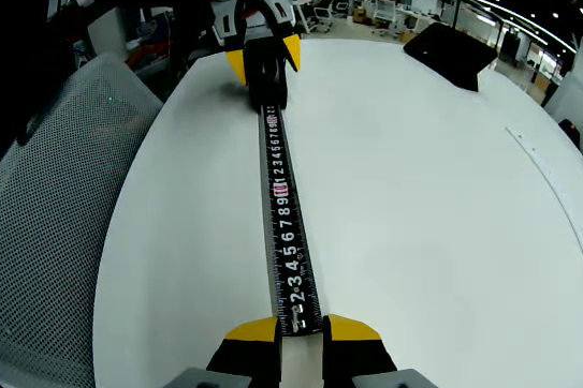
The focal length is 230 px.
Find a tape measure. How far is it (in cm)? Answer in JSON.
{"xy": [299, 313], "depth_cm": 11.8}
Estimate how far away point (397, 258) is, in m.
0.147
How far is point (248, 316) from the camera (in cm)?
12.7
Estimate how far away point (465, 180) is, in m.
0.191
